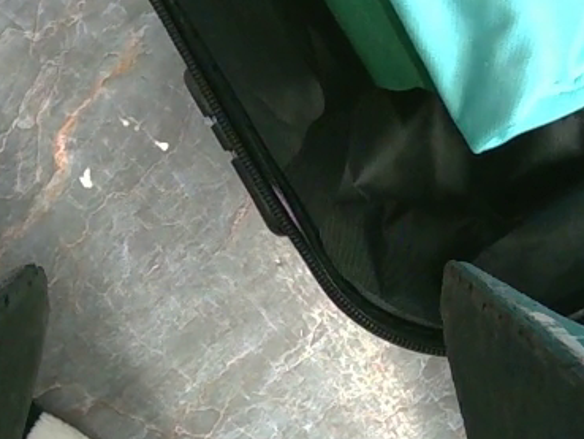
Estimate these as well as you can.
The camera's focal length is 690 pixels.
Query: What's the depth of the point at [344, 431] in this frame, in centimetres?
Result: Approximately 37.1 cm.
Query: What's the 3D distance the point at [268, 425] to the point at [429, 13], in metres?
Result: About 0.231 m.
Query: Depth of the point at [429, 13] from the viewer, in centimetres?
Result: Looks like 26.1 cm.
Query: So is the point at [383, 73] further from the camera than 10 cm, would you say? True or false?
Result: true
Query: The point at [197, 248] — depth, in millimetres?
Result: Close to 369 mm.
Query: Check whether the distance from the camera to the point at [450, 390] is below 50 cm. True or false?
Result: true
